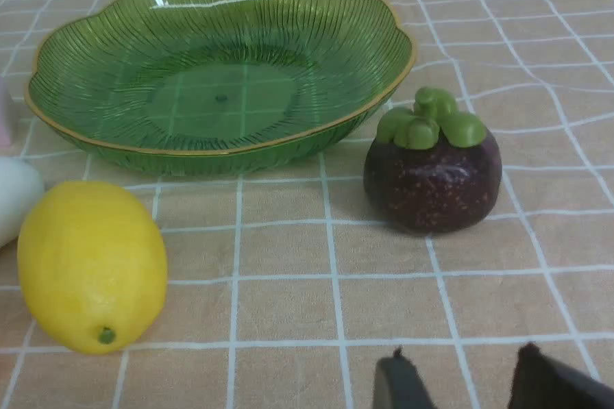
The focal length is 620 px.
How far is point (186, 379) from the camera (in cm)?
26.5
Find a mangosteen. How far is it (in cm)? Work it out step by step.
Pixel: (432, 176)
Endpoints: (378, 122), (486, 216)
Apparent span = sqrt((486 - 378)^2 + (216 - 122)^2) = 143 px
Physical span ≈ 6.7 cm
Distance from the camera = focal length * physical span / apparent span = 620 * 6.7 / 143 = 29.0 cm
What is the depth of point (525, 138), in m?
0.363
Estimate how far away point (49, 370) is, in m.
0.276
